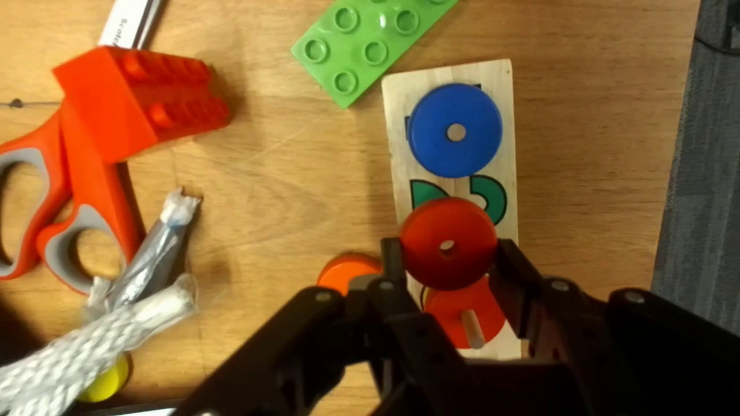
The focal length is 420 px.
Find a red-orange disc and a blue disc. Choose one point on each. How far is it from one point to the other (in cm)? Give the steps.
Red-orange disc: at (448, 233), depth ~ 16.0 cm
Blue disc: at (455, 104), depth ~ 17.1 cm
Difference across the image ~ 5.1 cm
Depth difference = 17.1 - 16.0 = 1.1 cm
Straight-line distance = sqrt(difference across the image**2 + depth difference**2) = sqrt(5.1**2 + 1.1**2) = 5.2 cm
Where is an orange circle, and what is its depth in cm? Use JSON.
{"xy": [350, 266], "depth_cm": 20.3}
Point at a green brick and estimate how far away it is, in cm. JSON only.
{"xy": [366, 30], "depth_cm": 16.2}
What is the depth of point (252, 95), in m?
0.190
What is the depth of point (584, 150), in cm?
19.3
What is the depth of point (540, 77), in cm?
18.5
